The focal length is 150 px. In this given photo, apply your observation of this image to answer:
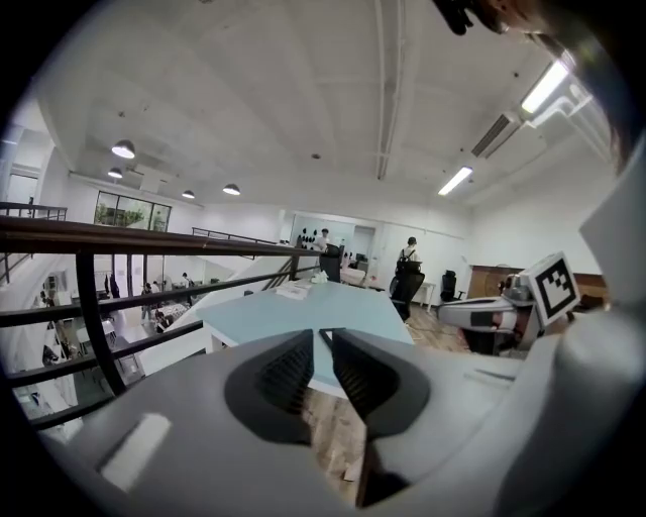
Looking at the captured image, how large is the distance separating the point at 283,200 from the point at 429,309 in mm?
5019

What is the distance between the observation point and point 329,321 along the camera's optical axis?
62.1cm

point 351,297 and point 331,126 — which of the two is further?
point 331,126

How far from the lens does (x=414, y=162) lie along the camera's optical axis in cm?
282.3

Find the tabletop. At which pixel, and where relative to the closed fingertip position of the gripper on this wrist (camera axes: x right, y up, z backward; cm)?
(303,313), offset (-10.7, -20.8, -54.5)

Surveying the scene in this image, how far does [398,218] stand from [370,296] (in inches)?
128.53

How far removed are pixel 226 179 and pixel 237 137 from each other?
2.190m

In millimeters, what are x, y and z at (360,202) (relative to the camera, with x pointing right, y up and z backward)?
(969, 1451, -3961)

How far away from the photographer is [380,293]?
133.1 cm

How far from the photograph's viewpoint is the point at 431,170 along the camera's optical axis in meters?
2.836

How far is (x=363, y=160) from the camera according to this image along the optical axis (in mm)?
3374

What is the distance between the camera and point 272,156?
377.4cm

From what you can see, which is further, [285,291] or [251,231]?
[251,231]

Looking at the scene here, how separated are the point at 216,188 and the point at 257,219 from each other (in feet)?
7.432

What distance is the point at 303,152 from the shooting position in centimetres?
353.8

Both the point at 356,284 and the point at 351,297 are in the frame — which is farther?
the point at 356,284

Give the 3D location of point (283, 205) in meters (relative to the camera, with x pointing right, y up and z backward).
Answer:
(-1.288, 1.533, -4.427)

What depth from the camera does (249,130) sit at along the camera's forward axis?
8.969ft
